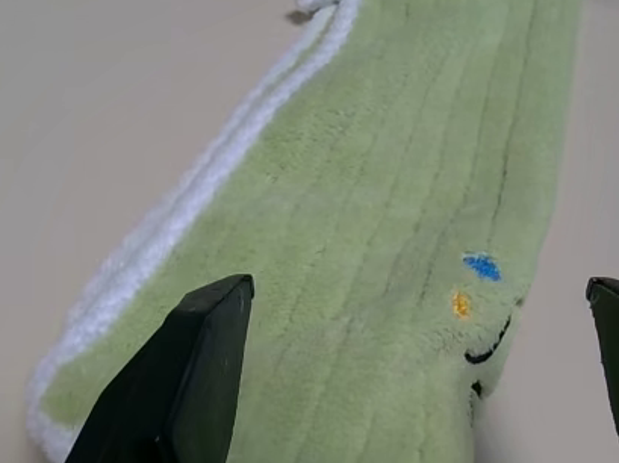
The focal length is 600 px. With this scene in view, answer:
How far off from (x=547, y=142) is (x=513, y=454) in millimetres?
128

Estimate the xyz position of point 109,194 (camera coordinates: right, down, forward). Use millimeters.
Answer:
(-69, -13, 216)

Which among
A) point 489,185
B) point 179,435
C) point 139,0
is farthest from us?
point 139,0

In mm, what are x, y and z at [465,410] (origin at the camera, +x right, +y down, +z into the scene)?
(39, 45, 146)

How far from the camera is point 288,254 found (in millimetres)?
187

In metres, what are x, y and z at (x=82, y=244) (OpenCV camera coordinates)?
(-0.074, 0.004, 0.202)

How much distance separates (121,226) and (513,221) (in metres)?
0.13

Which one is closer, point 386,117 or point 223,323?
point 223,323

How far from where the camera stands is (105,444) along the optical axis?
7.5 cm

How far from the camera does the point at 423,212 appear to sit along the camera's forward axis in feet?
0.67

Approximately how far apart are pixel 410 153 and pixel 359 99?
0.03 metres

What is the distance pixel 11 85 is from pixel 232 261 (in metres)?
0.14

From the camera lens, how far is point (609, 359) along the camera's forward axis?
105 millimetres

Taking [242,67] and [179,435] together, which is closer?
[179,435]

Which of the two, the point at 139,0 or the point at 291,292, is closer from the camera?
the point at 291,292

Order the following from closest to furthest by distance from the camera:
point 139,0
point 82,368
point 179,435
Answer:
point 179,435, point 82,368, point 139,0

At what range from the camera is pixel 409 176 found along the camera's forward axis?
21.5 cm

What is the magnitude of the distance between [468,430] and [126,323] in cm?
9.5

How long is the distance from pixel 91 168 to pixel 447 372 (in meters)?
0.15

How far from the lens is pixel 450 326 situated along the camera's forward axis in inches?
6.17

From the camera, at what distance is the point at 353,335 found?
0.16m

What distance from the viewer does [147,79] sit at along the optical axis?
0.26m

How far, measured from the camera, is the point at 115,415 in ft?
0.26
